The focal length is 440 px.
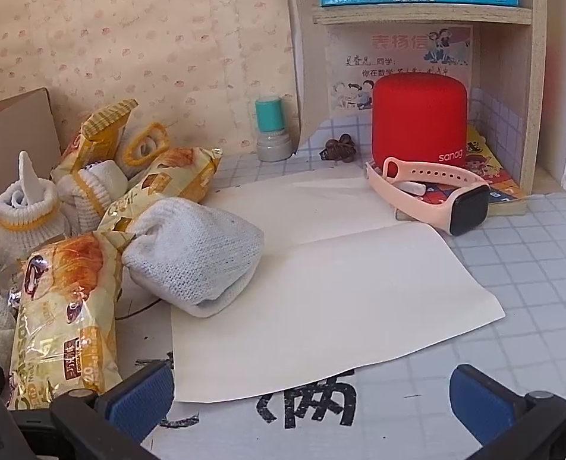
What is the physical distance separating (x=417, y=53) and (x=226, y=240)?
265 millimetres

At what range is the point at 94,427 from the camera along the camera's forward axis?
0.072 m

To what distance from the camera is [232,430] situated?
177mm

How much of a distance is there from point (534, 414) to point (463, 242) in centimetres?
21.7

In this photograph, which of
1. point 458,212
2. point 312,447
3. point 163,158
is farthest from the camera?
point 163,158

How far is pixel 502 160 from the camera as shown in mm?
350

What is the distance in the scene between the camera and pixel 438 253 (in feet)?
0.841

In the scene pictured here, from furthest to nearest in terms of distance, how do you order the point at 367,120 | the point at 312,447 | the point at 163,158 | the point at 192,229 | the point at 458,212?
1. the point at 367,120
2. the point at 163,158
3. the point at 458,212
4. the point at 192,229
5. the point at 312,447

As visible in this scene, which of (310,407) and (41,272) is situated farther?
(41,272)

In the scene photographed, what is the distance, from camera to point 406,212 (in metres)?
0.294

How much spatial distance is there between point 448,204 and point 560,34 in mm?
190

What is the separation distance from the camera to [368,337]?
21.2 cm

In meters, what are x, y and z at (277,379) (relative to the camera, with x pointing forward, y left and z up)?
(0.198, 0.003, -0.069)

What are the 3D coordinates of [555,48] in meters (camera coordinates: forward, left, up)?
(0.297, -0.222, 0.156)

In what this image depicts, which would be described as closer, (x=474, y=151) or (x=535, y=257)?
(x=535, y=257)

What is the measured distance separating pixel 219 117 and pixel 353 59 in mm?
149

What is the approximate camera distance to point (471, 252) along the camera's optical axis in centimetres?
26.4

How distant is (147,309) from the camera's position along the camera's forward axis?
0.843 ft

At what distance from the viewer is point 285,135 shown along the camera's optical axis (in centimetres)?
43.2

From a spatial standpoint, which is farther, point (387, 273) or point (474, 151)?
point (474, 151)

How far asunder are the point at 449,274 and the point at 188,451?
0.550 feet

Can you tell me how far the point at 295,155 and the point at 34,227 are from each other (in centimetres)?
25.5

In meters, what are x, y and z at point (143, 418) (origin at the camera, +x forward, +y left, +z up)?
(0.100, 0.036, -0.046)
